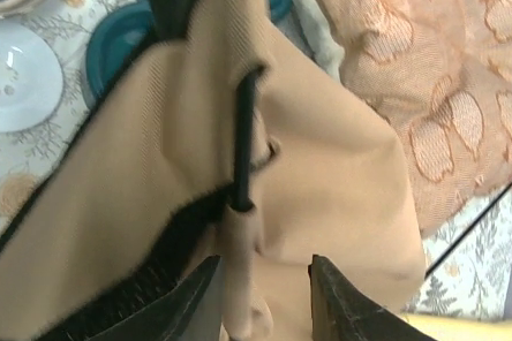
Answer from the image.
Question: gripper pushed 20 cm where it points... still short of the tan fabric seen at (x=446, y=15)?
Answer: Yes.

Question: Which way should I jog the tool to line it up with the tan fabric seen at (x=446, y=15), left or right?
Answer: right

